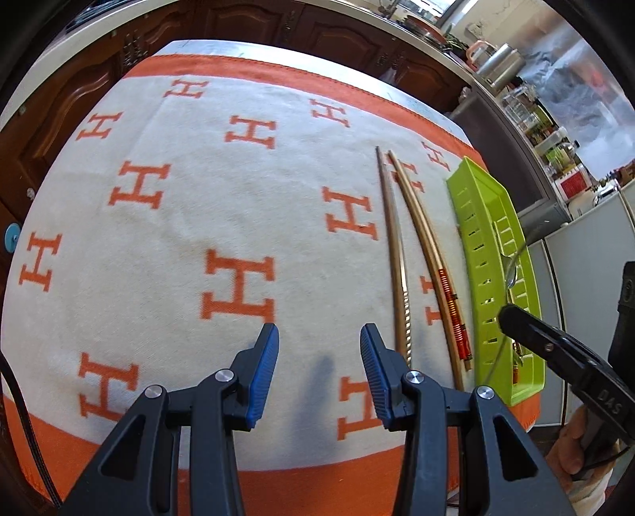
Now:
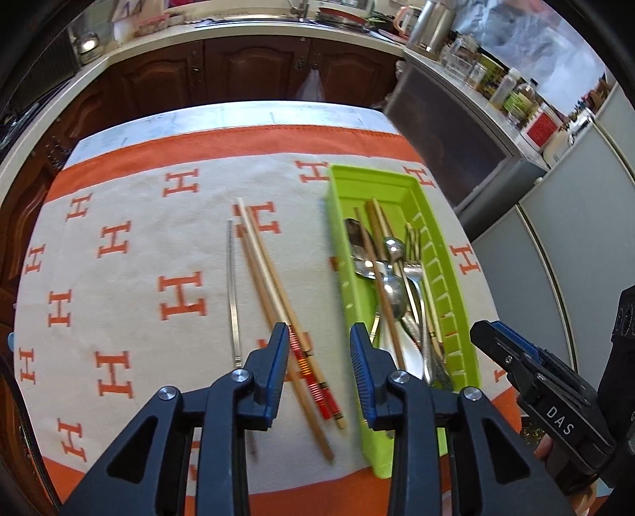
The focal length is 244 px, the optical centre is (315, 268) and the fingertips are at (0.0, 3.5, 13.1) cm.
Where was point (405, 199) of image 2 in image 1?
[492, 202]
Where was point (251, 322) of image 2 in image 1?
[415, 258]
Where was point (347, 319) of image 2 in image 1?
[472, 278]
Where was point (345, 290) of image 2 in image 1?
[473, 255]
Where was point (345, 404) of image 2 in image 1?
[470, 347]
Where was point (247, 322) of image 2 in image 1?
[411, 257]
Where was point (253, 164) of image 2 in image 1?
[391, 128]
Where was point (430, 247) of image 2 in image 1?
[512, 244]
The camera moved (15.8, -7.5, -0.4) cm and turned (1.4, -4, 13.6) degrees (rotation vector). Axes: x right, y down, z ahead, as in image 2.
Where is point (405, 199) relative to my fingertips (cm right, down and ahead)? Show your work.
Match in image 1: (492, 202)
Lens distortion: too large to triangulate
Depth by eye: about 29.5 cm
Right of the camera: about 11.6 cm
Down from the camera: about -9.1 cm
Offset = (right, down, depth) - fingertips = (11.6, -9.1, 29.5) - (0.0, 3.5, 13.1) = (11.6, -12.6, 16.4) cm
Between the fingers? no
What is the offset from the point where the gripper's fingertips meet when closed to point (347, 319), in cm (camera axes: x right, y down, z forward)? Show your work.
Match in image 1: (472, 278)
Lens distortion: too large to triangulate
Depth by eye: about 21.8 cm
Right of the camera = (x - centre x) * depth / focal length = (347 - 315) * 21.8 / 244 = 2.9 cm
Down from the camera = (y - centre y) * depth / focal length = (319 - 268) * 21.8 / 244 = 4.6 cm
Offset = (right, down, depth) - fingertips = (2.9, 4.6, 21.8) - (0.0, 3.5, 13.1) = (2.9, 1.1, 8.7) cm
Between the fingers? no
